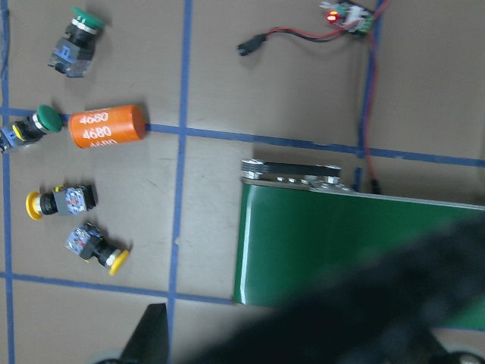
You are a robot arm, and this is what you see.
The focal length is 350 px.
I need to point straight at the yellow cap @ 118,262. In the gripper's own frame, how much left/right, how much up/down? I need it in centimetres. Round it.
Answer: left: 19 cm, then down: 9 cm
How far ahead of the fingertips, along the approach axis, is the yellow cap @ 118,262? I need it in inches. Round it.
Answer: ~12 in
